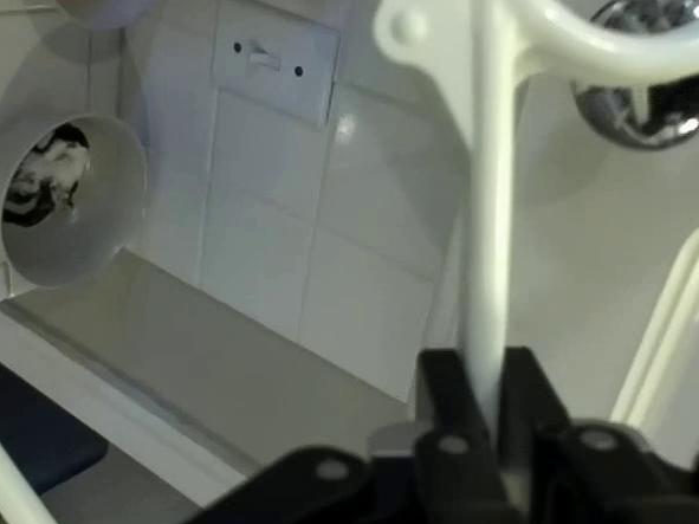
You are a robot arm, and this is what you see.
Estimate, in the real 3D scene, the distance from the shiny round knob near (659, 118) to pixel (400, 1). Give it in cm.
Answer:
About 5.9 cm
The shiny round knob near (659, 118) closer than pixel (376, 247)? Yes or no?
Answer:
Yes
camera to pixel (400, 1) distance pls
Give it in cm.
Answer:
About 15.2 cm
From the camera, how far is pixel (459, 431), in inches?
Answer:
About 5.2 in
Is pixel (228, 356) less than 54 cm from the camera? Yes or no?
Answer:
No
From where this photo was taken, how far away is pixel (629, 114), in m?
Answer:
About 0.177 m
